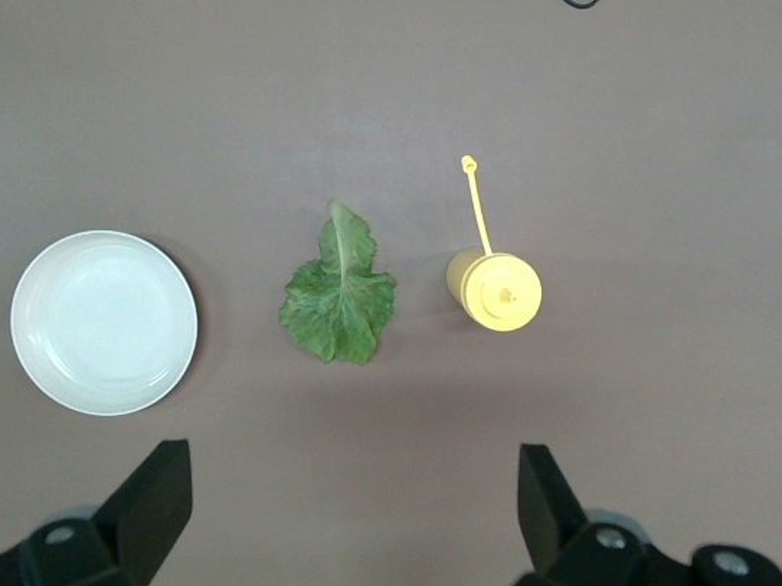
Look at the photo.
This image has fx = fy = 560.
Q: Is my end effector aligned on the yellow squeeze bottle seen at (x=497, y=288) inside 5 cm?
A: no
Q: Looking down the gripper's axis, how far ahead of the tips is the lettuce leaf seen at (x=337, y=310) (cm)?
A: 42.8 cm
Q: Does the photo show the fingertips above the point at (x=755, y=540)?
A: yes
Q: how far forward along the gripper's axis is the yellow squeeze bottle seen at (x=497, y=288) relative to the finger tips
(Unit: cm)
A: 27.6 cm
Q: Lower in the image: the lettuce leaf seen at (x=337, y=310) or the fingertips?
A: the fingertips
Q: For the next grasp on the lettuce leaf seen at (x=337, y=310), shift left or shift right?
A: left
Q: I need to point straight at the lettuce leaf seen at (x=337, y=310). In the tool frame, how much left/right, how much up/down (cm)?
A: left: 4.8 cm and down: 4.8 cm
